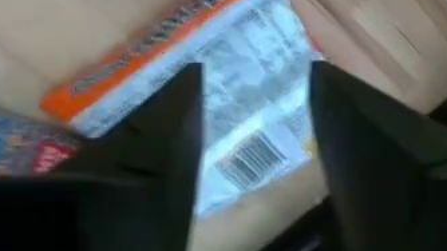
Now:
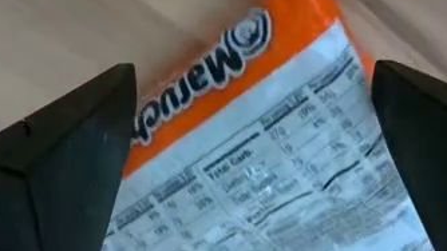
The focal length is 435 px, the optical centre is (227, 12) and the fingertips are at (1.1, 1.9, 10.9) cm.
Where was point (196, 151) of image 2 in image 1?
[197, 43]
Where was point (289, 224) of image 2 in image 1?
[244, 86]
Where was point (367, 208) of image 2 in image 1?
[285, 78]
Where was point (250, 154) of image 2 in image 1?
[224, 42]
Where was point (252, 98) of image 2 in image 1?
[227, 12]
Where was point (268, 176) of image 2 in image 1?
[234, 55]
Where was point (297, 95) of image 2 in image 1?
[252, 10]
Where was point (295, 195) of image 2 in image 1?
[248, 67]
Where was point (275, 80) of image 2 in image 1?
[241, 3]
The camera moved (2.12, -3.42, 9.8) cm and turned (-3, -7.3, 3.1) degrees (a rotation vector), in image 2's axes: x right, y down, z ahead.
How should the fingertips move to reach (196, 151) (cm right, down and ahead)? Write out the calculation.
In image 1: (197, 43)
Lens distortion: small
Without the rotation = (197, 43) rotated by (3, 7.3, -3.1) degrees = (254, 20)
Parallax in y = 20 − 151 = -131 px
Pixels from centre = 20 − 12 = 8 px
Depth = (focal length × move down − pixels from centre × move ahead) ÷ parallax = (435 × (-3.42) − 8 × 9.8) ÷ (-131) = (-1487.7 − 78.4) ÷ (-131) = -1566.1 ÷ (-131) = 12.0 cm
Right of the camera = (x − centre x) × depth ÷ focal length = (196 − 227) × 12.0 ÷ 435 = -0.9 cm
Down from the camera = (y − centre y) × depth ÷ focal length = (151 − 12) × 12.0 ÷ 435 = 3.8 cm
From the fingertips = (right, down, depth) − fingertips = (-0.9, 3.8, 12.0) − (1.1, 1.9, 10.9) = (-2.0, 1.9, 1.1) cm
Would closing now pinch that exact spot? no
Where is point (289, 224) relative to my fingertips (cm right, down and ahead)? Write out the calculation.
In image 1: (244, 86)
Lens distortion: small
Without the rotation = (244, 86) rotated by (3, 7.3, -3.1) degrees = (303, 61)
Parallax in y = 61 − 224 = -163 px
Pixels from centre = 61 − 12 = 49 px
Depth = (focal length × move down − pixels from centre × move ahead) ÷ parallax = (435 × (-3.42) − 49 × 9.8) ÷ (-163) = (-1487.7 − 480.2) ÷ (-163) = -1967.9 ÷ (-163) = 12.1 cm
Right of the camera = (x − centre x) × depth ÷ focal length = (289 − 227) × 12.1 ÷ 435 = 1.7 cm
Down from the camera = (y − centre y) × depth ÷ focal length = (224 − 12) × 12.1 ÷ 435 = 5.9 cm
From the fingertips = (right, down, depth) − fingertips = (1.7, 5.9, 12.1) − (1.1, 1.9, 10.9) = (0.6, 4.0, 1.2) cm
Would closing now pinch that exact spot? no
